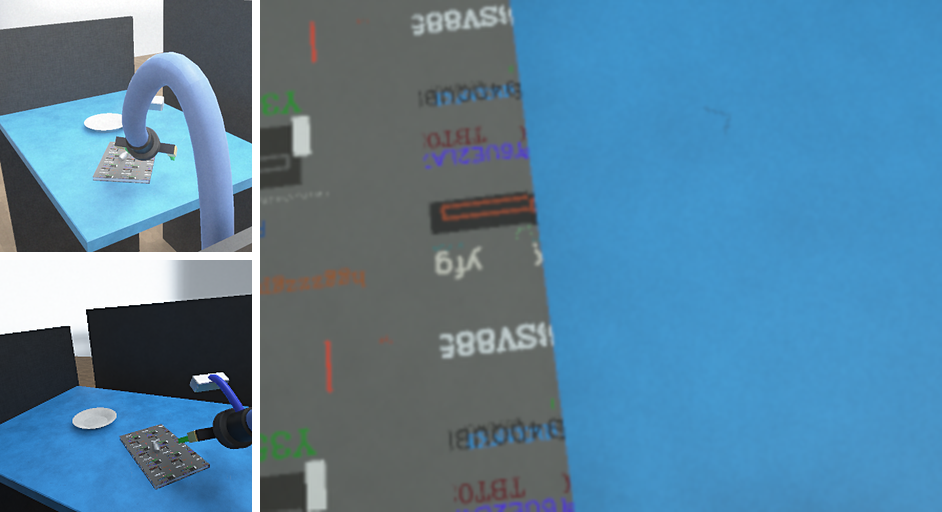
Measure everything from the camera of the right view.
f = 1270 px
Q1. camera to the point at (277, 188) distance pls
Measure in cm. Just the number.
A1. 18.9

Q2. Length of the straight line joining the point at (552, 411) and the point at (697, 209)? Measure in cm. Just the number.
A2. 4.3

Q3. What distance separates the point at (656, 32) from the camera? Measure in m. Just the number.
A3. 0.212

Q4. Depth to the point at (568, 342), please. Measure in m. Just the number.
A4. 0.191

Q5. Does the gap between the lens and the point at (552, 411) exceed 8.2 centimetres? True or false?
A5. True.

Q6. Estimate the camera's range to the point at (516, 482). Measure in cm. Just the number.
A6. 17.3

